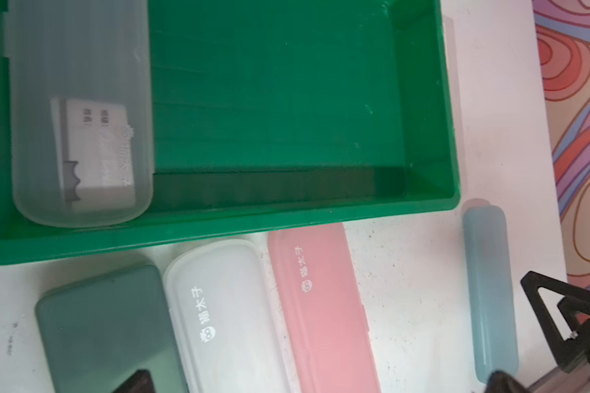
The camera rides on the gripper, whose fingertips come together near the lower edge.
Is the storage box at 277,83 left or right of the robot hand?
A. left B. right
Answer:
A.
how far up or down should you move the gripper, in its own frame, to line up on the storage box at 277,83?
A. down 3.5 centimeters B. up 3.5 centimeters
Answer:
B.
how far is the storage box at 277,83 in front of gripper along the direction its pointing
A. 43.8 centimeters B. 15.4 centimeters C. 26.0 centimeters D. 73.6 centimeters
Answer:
C.
